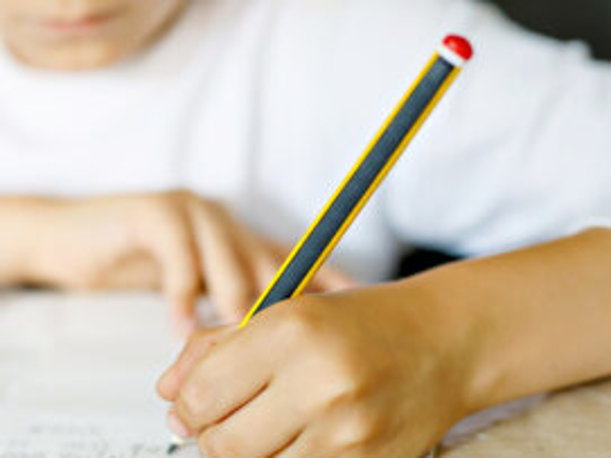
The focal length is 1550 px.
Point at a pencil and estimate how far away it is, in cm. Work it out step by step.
Position in the image: (361, 183)
Edge pixels: (167, 454), (465, 39)
Apparent size = sqrt((465 - 167)**2 + (454 - 39)**2) = 511 px
Physical size ~ 16.8 cm
Depth = focal length * physical size / apparent size = 1550 * 16.8 / 511 = 51.0 cm
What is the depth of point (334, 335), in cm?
52.0
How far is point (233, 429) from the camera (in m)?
0.522
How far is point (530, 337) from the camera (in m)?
0.570
